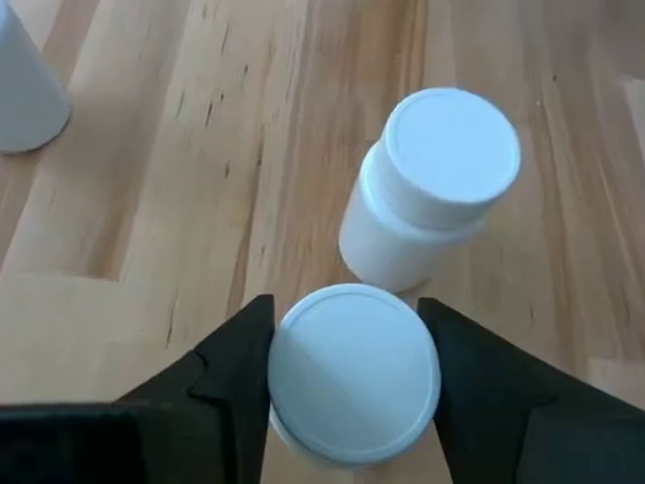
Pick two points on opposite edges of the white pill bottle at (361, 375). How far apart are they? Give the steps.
Actual span: about 3.4 cm
Endpoints: (268, 375), (440, 375)
Span in pixels = 440 - 268 = 172 px
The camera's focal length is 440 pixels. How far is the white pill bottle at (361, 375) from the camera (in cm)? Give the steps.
Depth = focal length * actual span / span in pixels = 440 * 3.4 / 172 = 8.7 cm
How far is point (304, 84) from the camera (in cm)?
20.3
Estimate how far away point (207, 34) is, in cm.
21.0
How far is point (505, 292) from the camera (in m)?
0.171
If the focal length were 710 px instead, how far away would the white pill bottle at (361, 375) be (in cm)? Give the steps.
Depth = focal length * actual span / span in pixels = 710 * 3.4 / 172 = 14.0 cm
